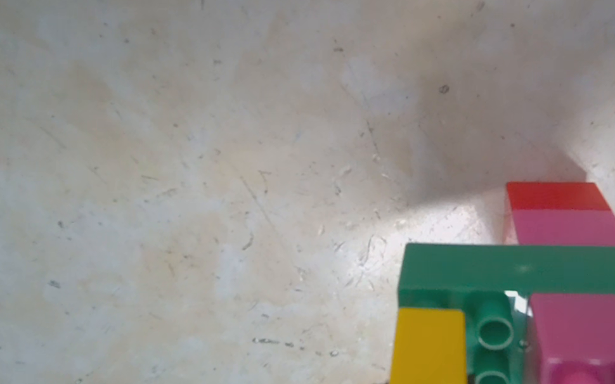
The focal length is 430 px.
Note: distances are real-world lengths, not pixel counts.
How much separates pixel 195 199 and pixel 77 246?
1.84 inches

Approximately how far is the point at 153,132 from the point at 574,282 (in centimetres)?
13.0

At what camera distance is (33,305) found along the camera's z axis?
0.627 feet

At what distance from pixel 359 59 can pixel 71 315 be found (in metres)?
0.143

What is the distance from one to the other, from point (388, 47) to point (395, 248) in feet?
0.224

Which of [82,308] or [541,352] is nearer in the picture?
[541,352]

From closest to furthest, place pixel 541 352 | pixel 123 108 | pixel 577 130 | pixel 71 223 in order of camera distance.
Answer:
pixel 541 352 → pixel 577 130 → pixel 123 108 → pixel 71 223

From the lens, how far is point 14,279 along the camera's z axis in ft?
0.611

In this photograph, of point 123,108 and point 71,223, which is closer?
point 123,108

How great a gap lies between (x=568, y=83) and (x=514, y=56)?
0.020 meters

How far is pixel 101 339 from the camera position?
195 millimetres

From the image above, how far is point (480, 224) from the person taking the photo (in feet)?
0.473

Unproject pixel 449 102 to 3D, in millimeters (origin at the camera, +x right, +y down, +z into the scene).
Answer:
(45, -26, 127)

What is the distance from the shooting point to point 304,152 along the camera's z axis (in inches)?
5.67

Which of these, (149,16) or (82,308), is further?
(82,308)

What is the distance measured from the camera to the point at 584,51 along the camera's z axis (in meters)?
0.111

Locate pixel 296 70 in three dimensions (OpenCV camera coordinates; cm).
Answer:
(-0.2, -3.5, 13.2)

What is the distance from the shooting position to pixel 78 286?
184 mm

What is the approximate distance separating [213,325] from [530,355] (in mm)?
126

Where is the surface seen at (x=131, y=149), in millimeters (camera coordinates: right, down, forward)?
(-53, -13, 154)

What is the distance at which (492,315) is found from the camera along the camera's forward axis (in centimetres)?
9.2

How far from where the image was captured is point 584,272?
0.305 ft

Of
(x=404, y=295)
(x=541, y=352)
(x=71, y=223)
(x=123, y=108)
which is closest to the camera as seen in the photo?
(x=541, y=352)
